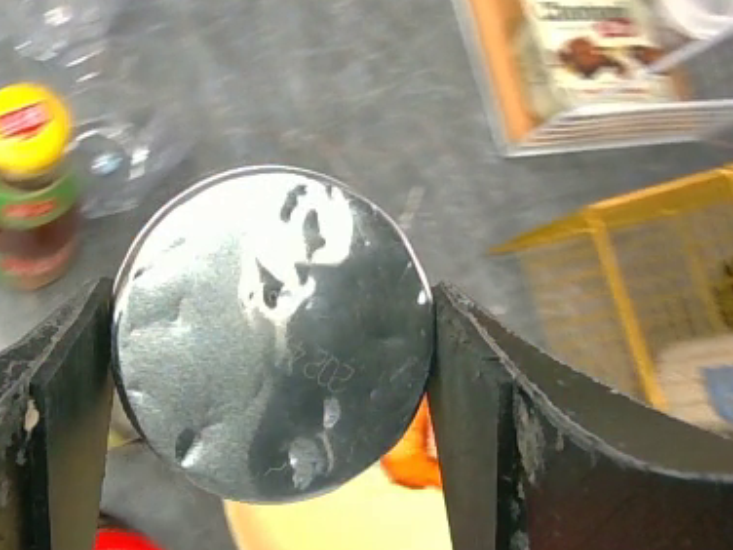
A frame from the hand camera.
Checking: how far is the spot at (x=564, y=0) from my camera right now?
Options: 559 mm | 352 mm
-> 559 mm
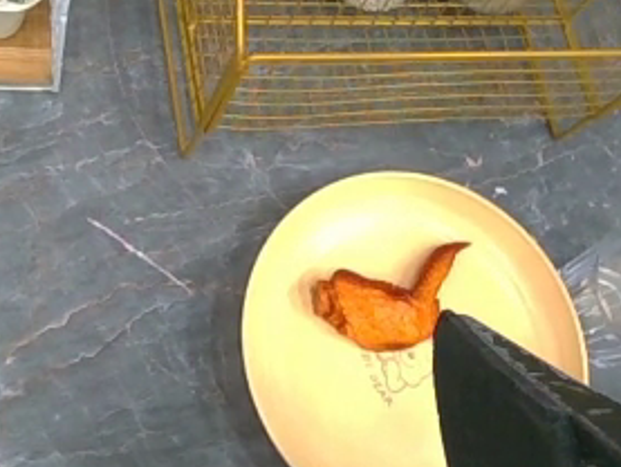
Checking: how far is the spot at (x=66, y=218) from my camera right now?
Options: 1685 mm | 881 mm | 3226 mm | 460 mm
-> 460 mm
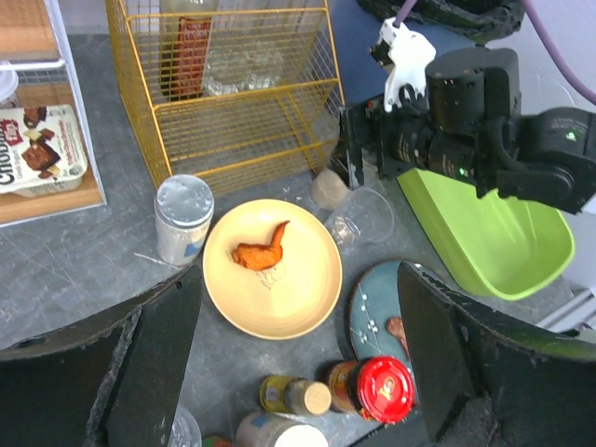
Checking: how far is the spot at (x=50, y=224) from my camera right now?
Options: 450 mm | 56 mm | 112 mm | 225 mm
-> 450 mm
